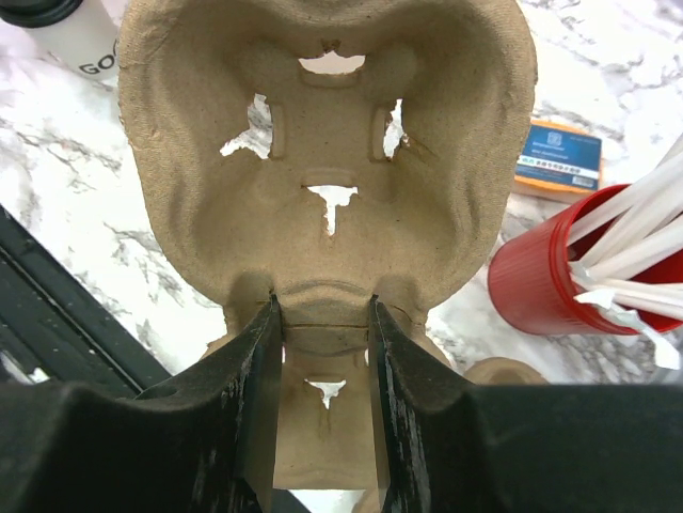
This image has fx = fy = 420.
- Find the depth of the point at column 312, row 88.
- 13.6 cm
- depth from camera for the point at column 380, row 387
- 11.4 cm
- Can you tell how far the point at column 576, row 27 is from the camera?
- 49.8 cm
- What distance separates the point at column 462, row 246 from the camera?
- 12.6 cm
- Say whether the point at column 423, row 167 is located less than 7 cm from the camera that shot this. (yes/no)
- no
- Tell me the distance between the point at column 346, row 49 and the point at column 423, row 167.
- 4.1 cm
